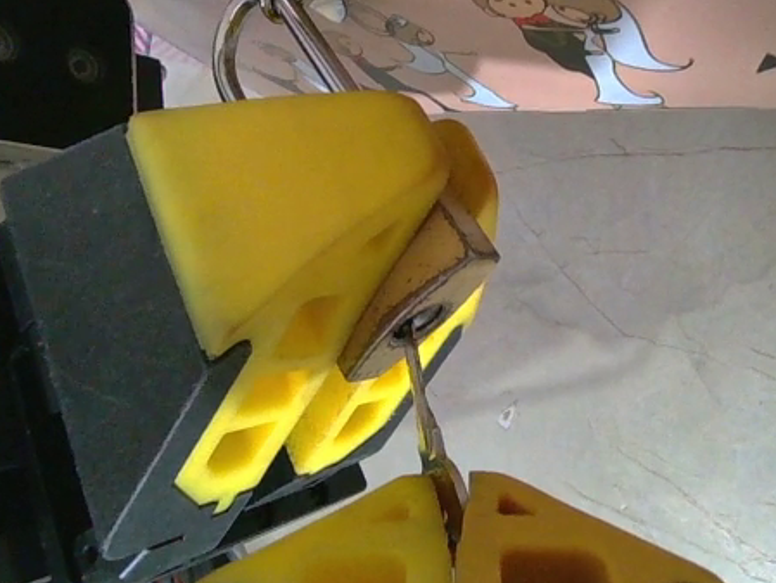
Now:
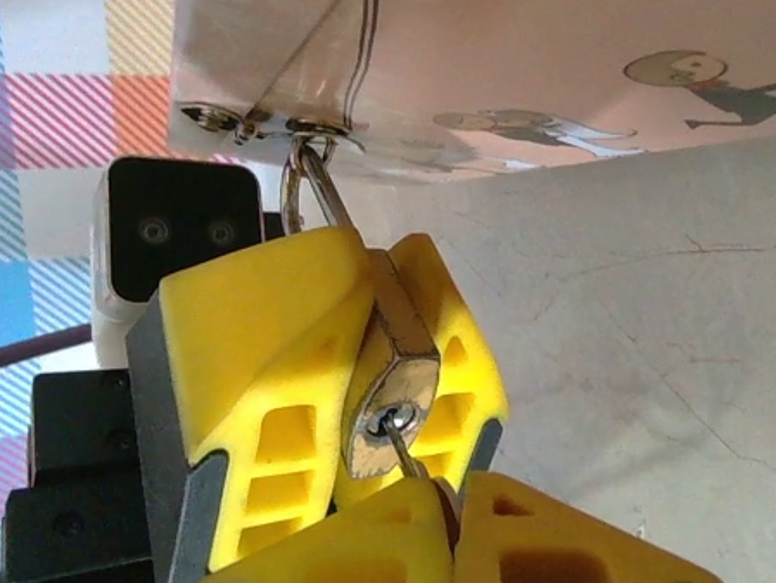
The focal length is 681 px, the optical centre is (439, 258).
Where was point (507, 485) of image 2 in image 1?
on the gripper
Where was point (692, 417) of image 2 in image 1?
[585, 303]
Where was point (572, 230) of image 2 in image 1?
[492, 133]
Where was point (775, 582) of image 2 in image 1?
[638, 442]
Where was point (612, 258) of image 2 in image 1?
[530, 159]
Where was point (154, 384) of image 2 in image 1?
moved
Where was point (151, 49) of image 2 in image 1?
out of view
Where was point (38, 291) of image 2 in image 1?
out of view
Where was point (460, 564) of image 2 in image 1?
on the gripper
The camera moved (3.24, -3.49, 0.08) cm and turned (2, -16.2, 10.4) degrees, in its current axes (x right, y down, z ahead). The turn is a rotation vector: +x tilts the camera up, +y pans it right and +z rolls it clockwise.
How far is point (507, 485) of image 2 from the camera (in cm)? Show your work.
Match in image 1: it moves with the camera, so can't triangulate
Depth by eye: about 8.5 cm
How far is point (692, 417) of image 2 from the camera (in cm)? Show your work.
Match in image 1: (585, 303)
Lens distortion: small
Without the rotation = (585, 303) rotated by (-2, 16.2, -10.4) degrees = (814, 284)
Parallax in y = 284 - 417 = -133 px
Pixels from centre = 284 - 258 = 26 px
Depth = (focal length * move down - pixels from centre * move ahead) / parallax = (681 * (-3.49) - 26 * 0.08) / (-133) = (-2376.69 - 2.08) / (-133) = -2378.77 / (-133) = 17.9 cm
